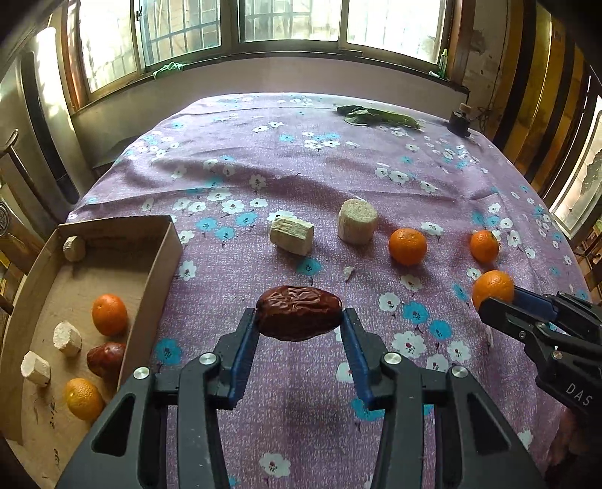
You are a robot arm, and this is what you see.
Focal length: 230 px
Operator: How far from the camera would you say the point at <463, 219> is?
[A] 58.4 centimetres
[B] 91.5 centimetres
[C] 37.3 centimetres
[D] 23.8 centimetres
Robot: [D]
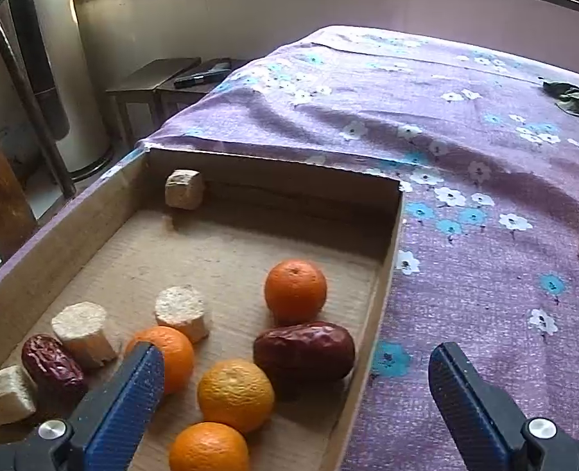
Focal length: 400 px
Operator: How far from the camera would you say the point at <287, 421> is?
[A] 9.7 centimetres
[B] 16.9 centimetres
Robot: [B]
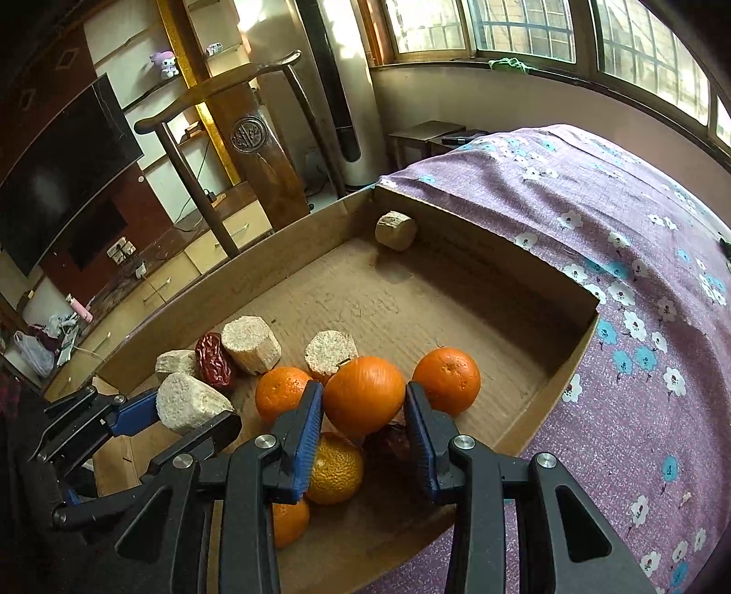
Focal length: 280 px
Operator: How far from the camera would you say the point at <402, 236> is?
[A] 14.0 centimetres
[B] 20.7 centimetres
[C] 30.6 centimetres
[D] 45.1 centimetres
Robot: [B]
